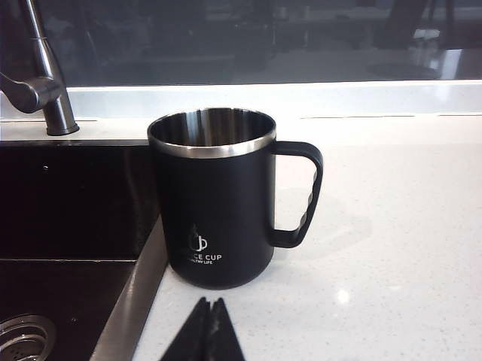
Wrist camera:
more remote of the mug at (215,198) and the faucet at (45,83)	faucet
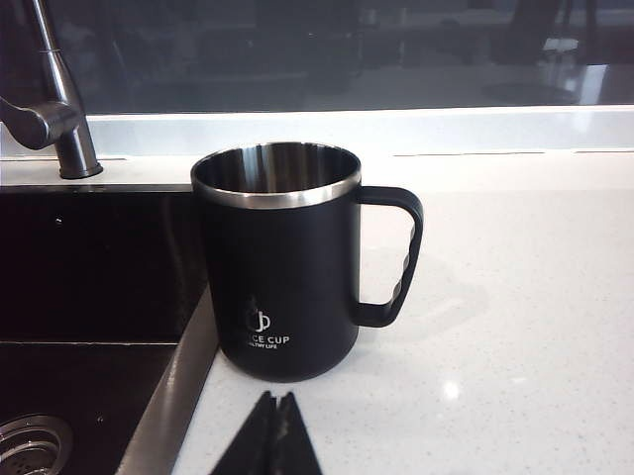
more remote of the mug at (283,260) and the tabletop at (515,327)	tabletop
